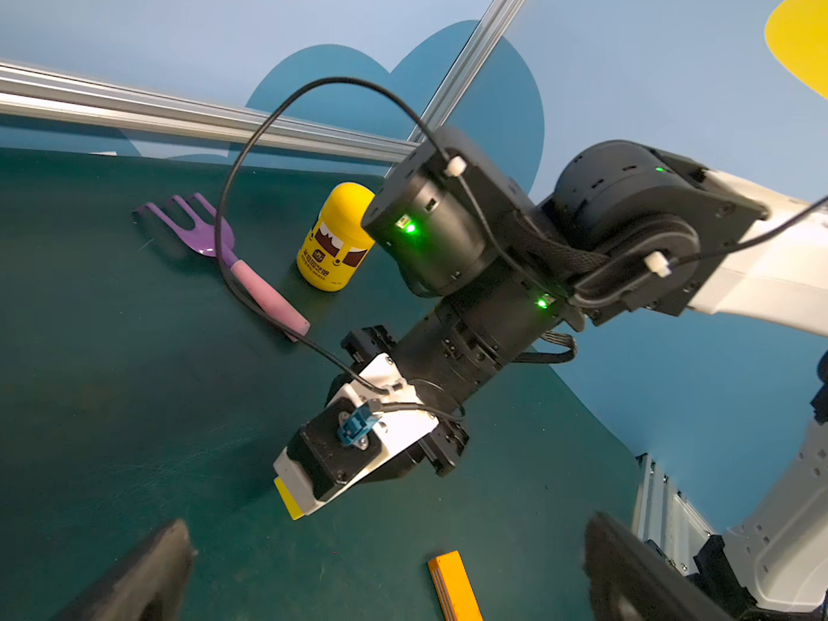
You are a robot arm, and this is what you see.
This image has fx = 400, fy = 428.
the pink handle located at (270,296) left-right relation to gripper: left
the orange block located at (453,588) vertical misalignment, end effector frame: down 26.7 cm
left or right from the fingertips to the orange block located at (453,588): right
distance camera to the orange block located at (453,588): 33.0 cm
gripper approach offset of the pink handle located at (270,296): 29.3 cm
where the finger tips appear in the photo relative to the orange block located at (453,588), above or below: above
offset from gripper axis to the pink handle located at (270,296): left 11.8 cm, down 9.9 cm
